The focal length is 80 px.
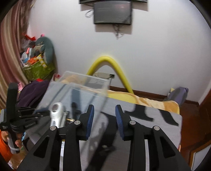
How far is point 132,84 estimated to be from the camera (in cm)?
115.0

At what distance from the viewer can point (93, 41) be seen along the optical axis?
890mm

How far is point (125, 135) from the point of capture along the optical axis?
2.40 inches

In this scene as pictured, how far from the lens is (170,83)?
911mm

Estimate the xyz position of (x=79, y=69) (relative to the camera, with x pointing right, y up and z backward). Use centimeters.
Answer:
(-38.0, 28.2, -123.6)

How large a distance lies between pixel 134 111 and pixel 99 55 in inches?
36.05

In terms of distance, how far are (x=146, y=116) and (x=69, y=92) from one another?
0.948 feet

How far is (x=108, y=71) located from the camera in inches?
44.44

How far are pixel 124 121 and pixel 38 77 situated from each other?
1.413 meters

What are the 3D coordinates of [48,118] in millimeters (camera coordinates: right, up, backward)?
(-193, -112, -222)

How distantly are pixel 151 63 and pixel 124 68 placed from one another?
361mm

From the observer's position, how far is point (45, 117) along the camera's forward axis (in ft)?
0.730

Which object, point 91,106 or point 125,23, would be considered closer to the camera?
point 91,106

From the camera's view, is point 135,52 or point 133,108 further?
point 135,52

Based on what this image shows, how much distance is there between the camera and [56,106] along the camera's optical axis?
0.217m

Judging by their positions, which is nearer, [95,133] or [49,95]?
[95,133]

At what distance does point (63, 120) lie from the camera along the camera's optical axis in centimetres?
20.3
